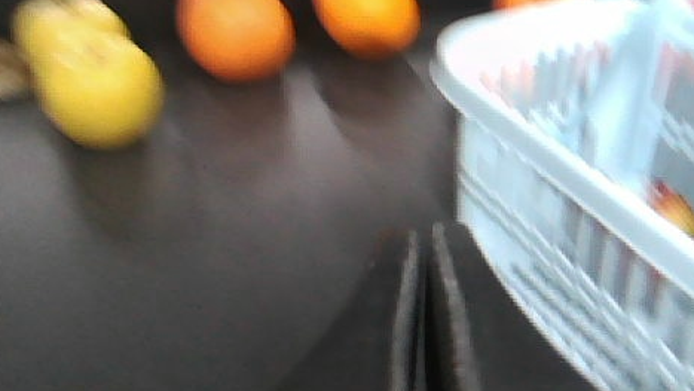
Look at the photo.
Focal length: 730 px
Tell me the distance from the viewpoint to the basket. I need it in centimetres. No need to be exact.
53 centimeters

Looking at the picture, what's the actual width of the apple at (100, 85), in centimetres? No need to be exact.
9 centimeters

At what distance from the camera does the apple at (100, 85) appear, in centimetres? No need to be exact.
55 centimeters

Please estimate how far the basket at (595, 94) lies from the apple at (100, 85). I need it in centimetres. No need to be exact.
37 centimeters

